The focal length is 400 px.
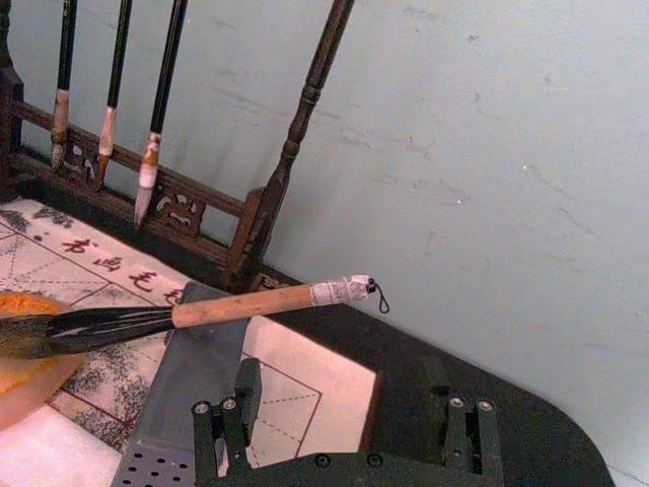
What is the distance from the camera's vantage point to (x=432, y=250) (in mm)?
408

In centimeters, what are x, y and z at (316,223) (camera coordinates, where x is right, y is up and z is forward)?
(-0.6, 2.2, 43.2)

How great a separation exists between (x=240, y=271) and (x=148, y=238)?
152mm

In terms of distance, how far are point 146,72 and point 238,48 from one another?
0.113 m

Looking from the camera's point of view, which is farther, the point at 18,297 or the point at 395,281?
the point at 395,281

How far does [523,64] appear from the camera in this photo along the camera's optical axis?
0.329 m

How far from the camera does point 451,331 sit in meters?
0.434

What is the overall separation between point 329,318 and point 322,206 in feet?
0.383

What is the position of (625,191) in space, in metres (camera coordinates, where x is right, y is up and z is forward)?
(0.262, 0.045, 0.342)

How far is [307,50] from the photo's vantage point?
1.222 ft

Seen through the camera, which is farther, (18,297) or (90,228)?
(90,228)

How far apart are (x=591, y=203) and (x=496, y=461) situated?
32.1cm

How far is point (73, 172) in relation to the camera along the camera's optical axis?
344 millimetres

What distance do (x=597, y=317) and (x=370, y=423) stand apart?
0.254 meters

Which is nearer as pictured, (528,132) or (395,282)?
(528,132)

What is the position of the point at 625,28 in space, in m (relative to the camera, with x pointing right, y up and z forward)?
(0.231, 0.164, 0.303)

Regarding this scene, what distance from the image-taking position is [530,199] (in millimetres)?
365

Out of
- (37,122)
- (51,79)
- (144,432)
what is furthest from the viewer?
(51,79)

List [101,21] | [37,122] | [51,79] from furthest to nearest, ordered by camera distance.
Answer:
[51,79] → [101,21] → [37,122]

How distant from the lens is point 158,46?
41.2 cm

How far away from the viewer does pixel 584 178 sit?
347 millimetres

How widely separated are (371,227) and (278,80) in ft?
0.570

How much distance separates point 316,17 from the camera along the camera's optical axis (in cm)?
36.0
